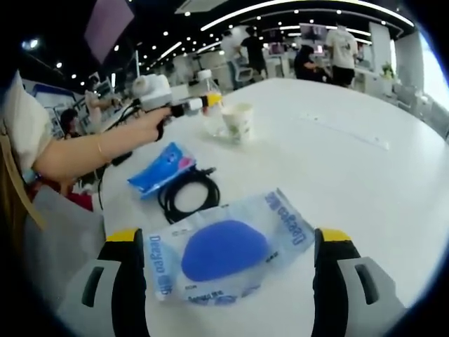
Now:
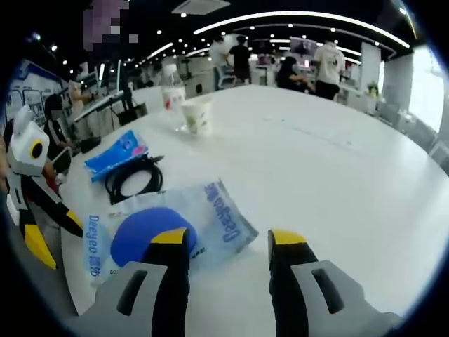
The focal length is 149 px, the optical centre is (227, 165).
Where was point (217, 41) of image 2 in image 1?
[226, 35]
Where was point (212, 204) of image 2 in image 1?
[276, 213]
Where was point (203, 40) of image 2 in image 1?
[211, 35]
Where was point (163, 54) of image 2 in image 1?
[173, 54]
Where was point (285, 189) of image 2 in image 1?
[331, 192]
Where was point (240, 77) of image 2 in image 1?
[256, 68]
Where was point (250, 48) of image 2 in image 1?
[260, 38]
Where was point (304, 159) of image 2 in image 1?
[342, 161]
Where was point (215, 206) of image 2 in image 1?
[279, 214]
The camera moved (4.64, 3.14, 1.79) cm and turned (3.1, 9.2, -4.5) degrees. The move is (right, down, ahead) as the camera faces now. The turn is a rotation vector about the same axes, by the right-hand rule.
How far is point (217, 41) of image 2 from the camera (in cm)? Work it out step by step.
Same point in image 1: (226, 35)
Lens distortion: too large to triangulate
Depth ≈ 266.0 cm
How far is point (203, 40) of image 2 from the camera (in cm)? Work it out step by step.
Same point in image 1: (211, 35)
Lens distortion: too large to triangulate
Depth ≈ 340.7 cm
